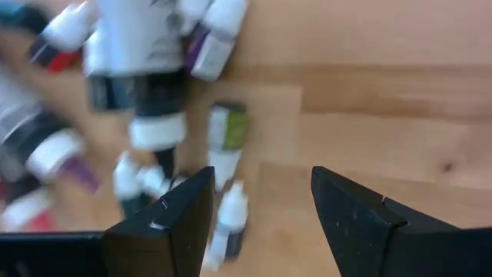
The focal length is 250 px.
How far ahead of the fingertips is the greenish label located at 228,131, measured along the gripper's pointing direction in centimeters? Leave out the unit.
2.9

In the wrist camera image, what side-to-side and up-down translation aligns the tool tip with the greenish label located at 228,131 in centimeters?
left: 1.9, up: 1.3

